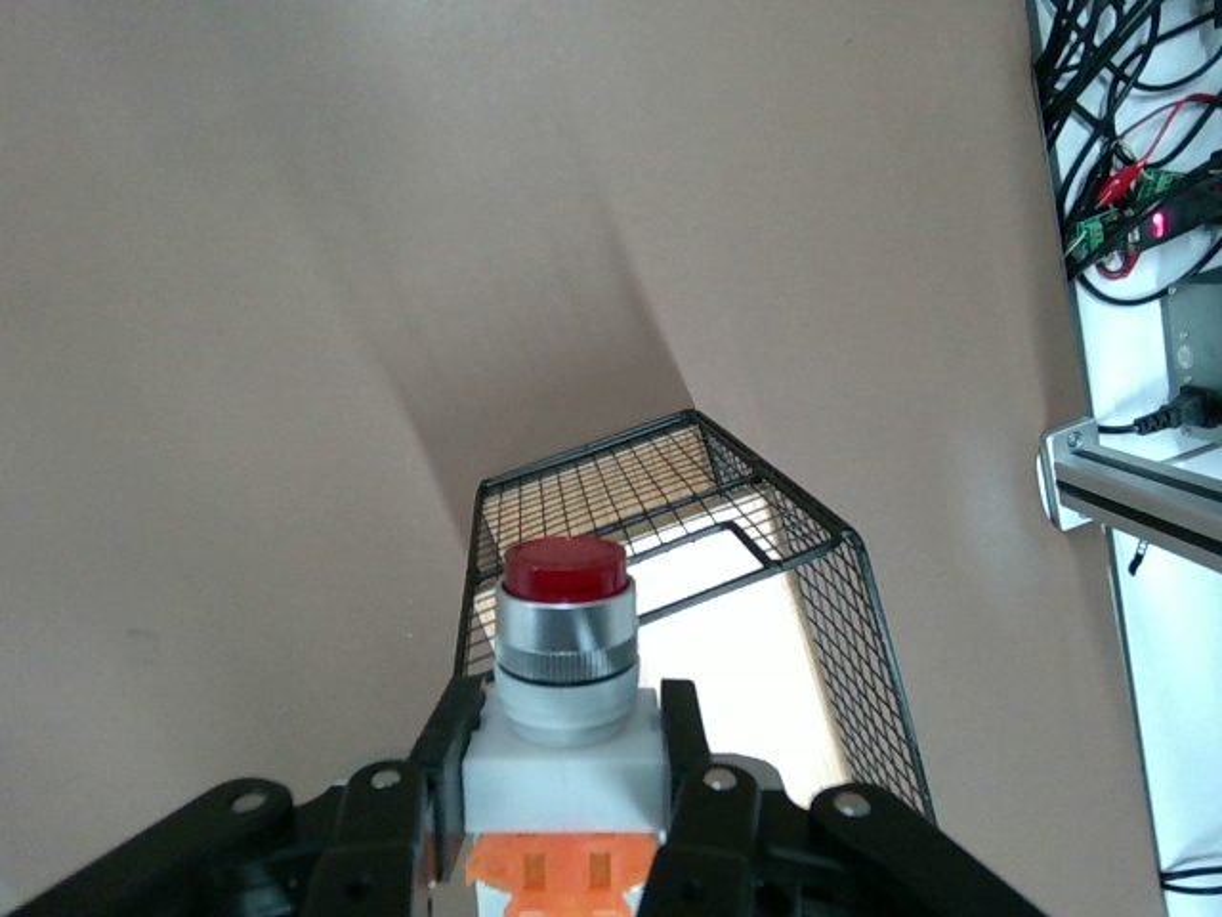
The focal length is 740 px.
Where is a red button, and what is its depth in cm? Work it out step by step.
Location: (545, 568)
Opposite edges: (505, 570), (625, 570)
Apparent size = 625 − 505 = 120 px
True size ≈ 2.2 cm
Depth = focal length × true size ÷ apparent size = 740 × 2.2 ÷ 120 = 13.6 cm
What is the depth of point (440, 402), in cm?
48.3
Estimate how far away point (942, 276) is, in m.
0.508
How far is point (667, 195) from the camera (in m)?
0.470
